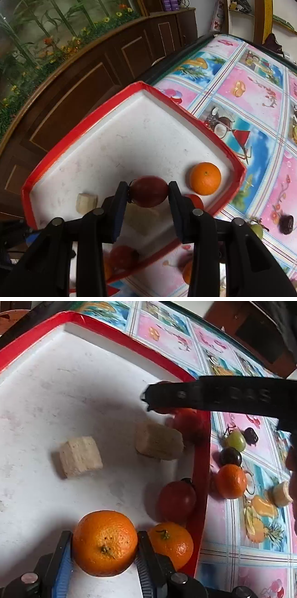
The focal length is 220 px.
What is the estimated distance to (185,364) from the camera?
0.345m

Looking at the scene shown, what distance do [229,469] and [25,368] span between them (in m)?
0.222

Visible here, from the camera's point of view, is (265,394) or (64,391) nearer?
(265,394)

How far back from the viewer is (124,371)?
0.794 feet

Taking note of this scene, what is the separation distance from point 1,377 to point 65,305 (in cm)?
23.9

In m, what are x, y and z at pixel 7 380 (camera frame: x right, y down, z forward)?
(-0.120, -0.066, 0.158)

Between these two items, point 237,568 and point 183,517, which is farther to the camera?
point 237,568

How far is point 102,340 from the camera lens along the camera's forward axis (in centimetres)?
24.2

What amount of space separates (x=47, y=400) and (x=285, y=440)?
0.464m

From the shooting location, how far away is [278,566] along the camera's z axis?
224mm

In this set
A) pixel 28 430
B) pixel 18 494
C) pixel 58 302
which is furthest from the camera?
pixel 58 302

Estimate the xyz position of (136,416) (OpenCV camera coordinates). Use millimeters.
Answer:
(-11, -32, 212)

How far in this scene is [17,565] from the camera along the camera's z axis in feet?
0.322

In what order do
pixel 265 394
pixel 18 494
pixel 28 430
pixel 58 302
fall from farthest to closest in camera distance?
pixel 58 302, pixel 28 430, pixel 18 494, pixel 265 394

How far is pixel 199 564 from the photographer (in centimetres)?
17.0

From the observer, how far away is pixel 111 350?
25.0 cm

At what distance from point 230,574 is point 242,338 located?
186.6 cm

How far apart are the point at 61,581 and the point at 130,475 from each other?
110mm

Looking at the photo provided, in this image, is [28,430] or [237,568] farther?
[237,568]

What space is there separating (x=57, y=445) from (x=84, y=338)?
16.3 cm

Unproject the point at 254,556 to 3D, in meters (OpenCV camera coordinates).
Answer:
(0.129, 0.115, 0.209)

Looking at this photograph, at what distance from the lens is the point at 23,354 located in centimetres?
17.1

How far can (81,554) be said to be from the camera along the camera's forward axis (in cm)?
9.0
